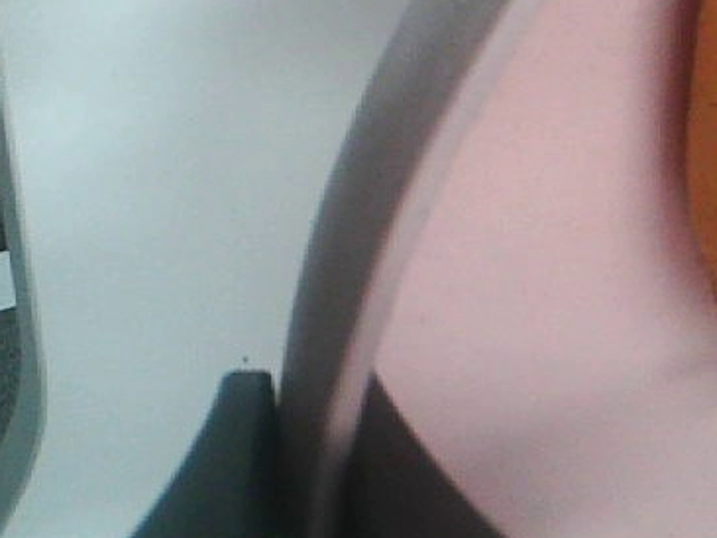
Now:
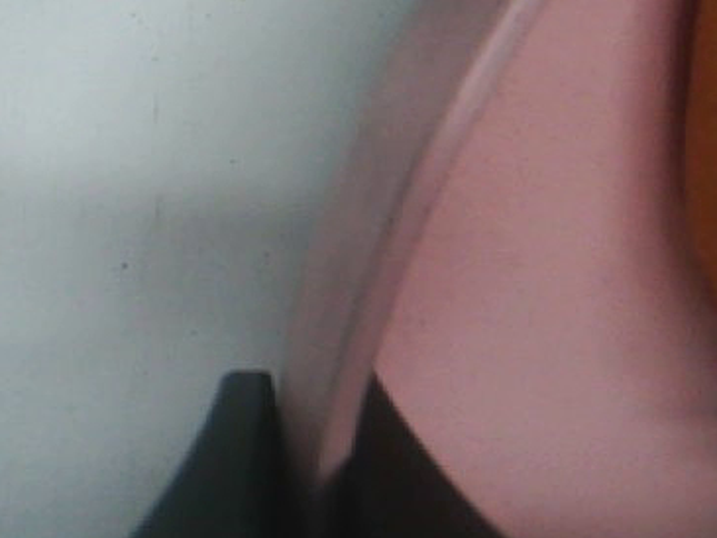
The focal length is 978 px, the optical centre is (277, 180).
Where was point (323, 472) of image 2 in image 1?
on the gripper
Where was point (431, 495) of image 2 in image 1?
on the gripper
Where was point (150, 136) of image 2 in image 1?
out of view
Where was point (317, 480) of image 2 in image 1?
on the gripper
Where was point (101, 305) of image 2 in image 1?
out of view
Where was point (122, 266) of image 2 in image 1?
out of view
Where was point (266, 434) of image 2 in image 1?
on the gripper
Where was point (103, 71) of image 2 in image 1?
out of view
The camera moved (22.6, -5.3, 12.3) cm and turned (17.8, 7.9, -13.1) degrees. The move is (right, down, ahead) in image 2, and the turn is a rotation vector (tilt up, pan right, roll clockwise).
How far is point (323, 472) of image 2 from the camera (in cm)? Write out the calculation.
Match in image 1: it moves with the camera, so can't triangulate
Depth by eye ≈ 9.4 cm
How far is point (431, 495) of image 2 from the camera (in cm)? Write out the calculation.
Match in image 1: it moves with the camera, so can't triangulate
Depth by eye ≈ 8.9 cm
